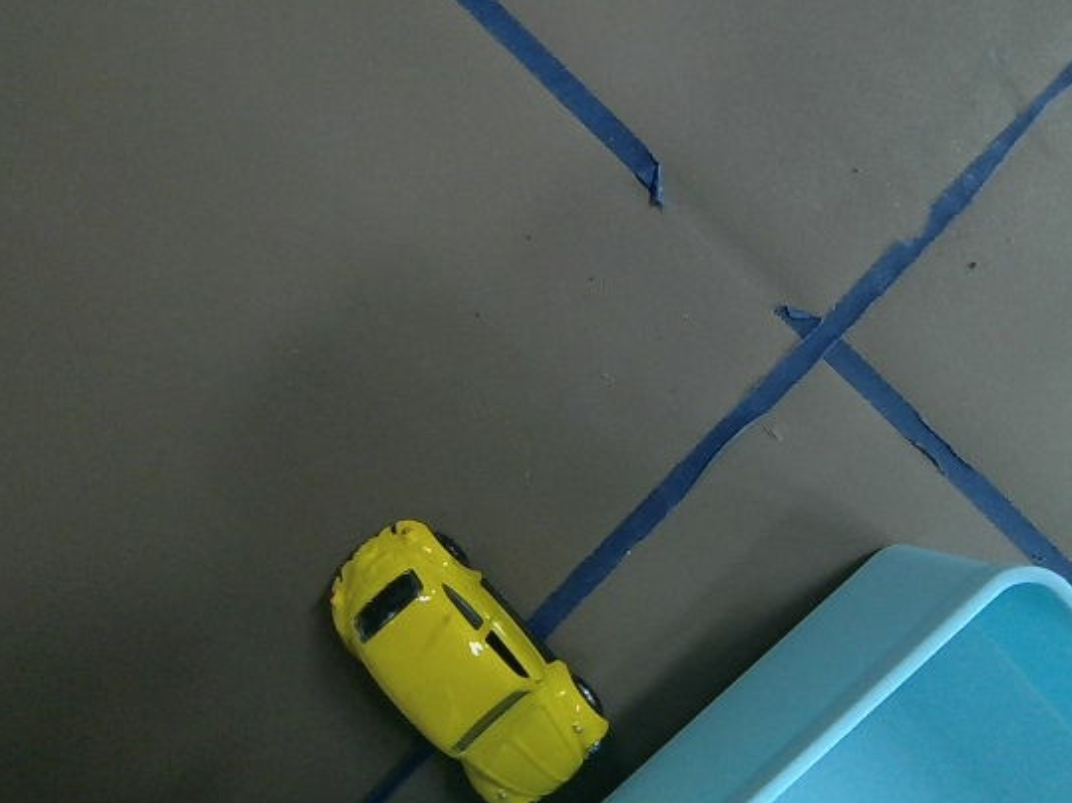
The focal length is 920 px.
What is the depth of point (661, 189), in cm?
33.2
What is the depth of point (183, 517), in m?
0.328
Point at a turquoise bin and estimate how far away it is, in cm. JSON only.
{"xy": [953, 712], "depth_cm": 33.3}
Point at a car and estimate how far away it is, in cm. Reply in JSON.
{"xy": [418, 617], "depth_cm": 29.2}
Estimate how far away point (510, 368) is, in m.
0.331
